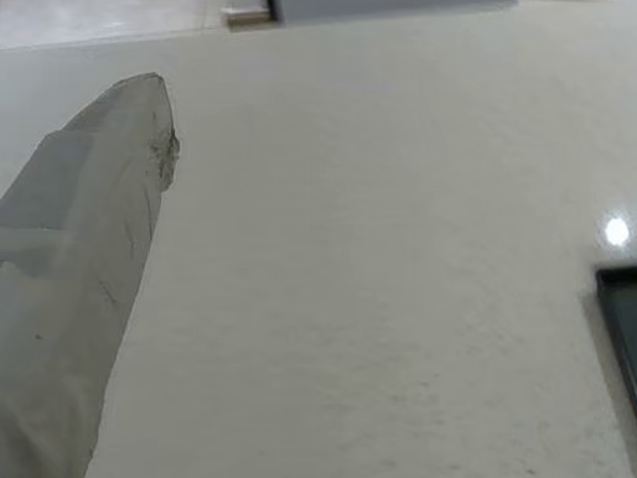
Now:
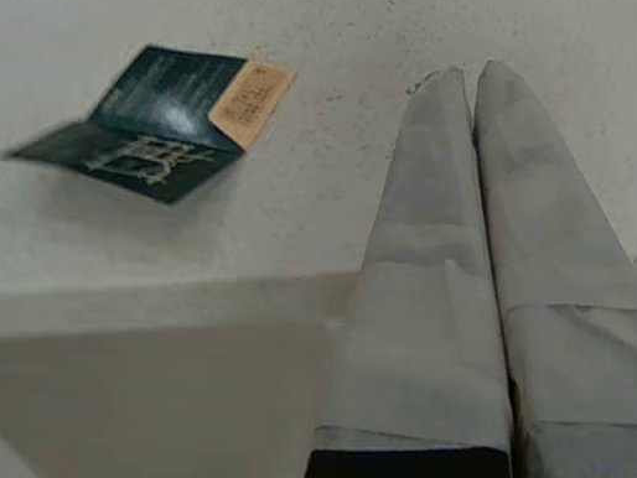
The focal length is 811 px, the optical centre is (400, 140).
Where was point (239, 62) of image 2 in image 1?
out of view
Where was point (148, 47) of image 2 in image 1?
out of view
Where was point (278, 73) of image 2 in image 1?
out of view
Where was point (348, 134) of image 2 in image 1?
out of view
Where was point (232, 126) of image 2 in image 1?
out of view
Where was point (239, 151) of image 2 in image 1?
out of view
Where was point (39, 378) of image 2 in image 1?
out of view
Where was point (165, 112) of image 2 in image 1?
out of view
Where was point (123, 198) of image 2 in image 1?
out of view
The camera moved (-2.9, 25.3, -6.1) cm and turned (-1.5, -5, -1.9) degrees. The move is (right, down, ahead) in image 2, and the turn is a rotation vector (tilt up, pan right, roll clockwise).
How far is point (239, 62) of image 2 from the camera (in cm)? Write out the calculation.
Same point in image 1: out of view, so can't triangulate
Estimated depth ≈ 45.3 cm
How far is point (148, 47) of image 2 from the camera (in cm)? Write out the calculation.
Same point in image 1: out of view, so can't triangulate
Estimated depth ≈ 47.0 cm
